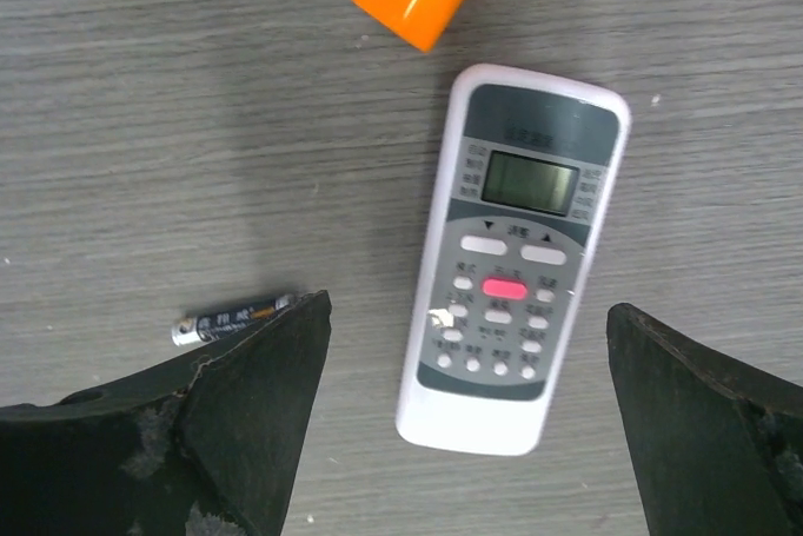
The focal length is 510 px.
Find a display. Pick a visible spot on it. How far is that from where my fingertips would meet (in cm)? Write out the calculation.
Where the fingertips would meet: at (465, 312), depth ≈ 14.9 cm
Display: at (530, 184), depth ≈ 15.3 cm
Ahead = object depth - fingertip depth = 15.3 - 14.9 = 0.4 cm
Right of the fingertips ≈ 1.9 cm
Down from the fingertips ≈ -3.8 cm
Total distance = √(ahead² + right² + down²) = √(0.4² + 1.9² + (-3.8)²) = 4.3 cm
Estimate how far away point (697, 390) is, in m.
0.089
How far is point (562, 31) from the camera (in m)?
0.155
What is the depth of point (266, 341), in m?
0.108
